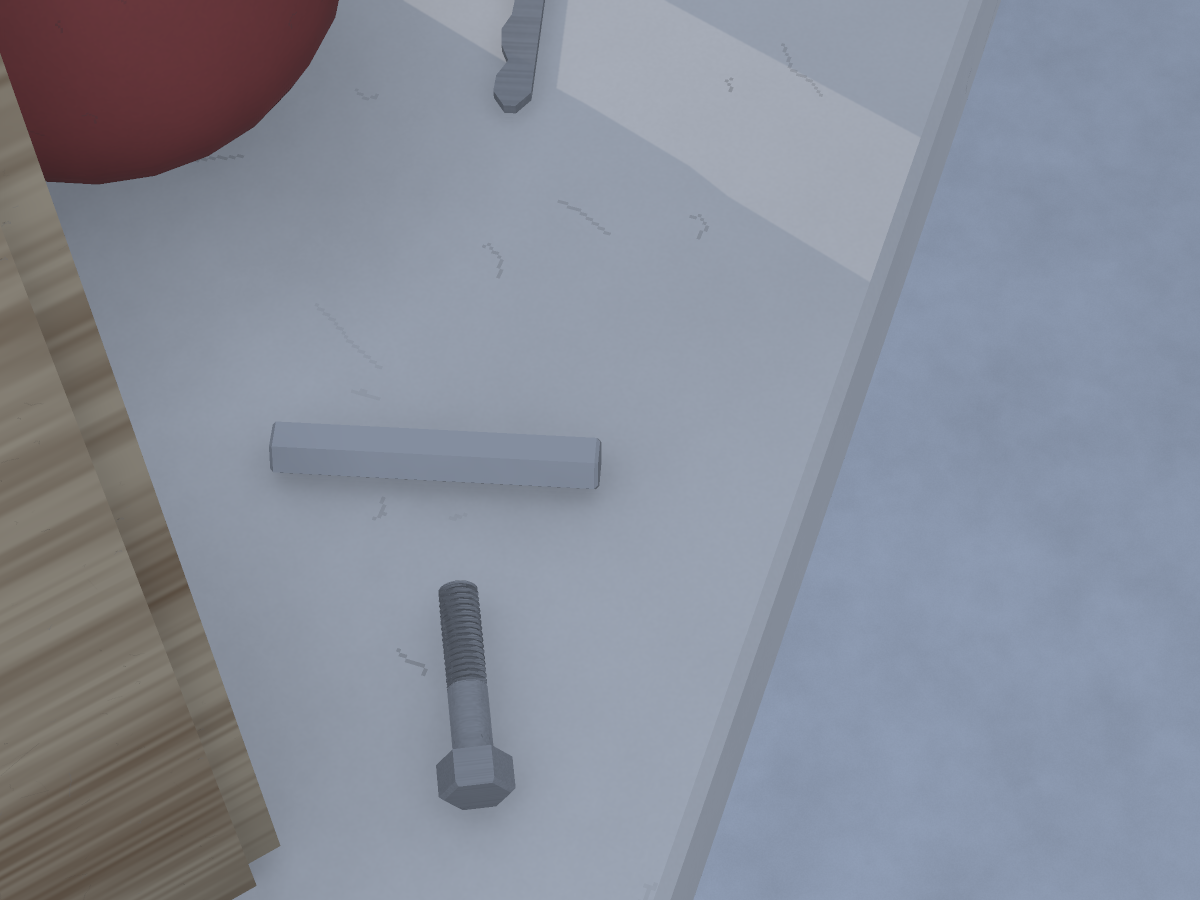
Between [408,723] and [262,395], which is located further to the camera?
[262,395]

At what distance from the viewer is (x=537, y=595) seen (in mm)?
371

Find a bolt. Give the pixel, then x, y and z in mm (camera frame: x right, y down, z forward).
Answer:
[473, 747], at (-18, 41, 348)

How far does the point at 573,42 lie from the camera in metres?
0.426

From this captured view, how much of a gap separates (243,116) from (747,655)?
11.4 centimetres

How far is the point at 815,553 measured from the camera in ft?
4.698

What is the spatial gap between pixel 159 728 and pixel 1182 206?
1.332 metres

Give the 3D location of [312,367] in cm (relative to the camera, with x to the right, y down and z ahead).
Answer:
(-4.5, -1.3, 39.3)

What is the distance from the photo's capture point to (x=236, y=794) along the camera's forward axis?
1.089 ft

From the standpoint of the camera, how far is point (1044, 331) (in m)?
1.507

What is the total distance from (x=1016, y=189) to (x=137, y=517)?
134.0cm

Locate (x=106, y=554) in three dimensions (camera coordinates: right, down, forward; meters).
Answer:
(-0.052, 0.011, 0.265)

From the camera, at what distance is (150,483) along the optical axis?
0.266 meters

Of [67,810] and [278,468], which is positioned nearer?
[67,810]

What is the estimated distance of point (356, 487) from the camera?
0.382 metres

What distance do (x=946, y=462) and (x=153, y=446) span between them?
110.8 centimetres

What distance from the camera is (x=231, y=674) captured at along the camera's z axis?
366 millimetres

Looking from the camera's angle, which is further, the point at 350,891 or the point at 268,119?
the point at 268,119
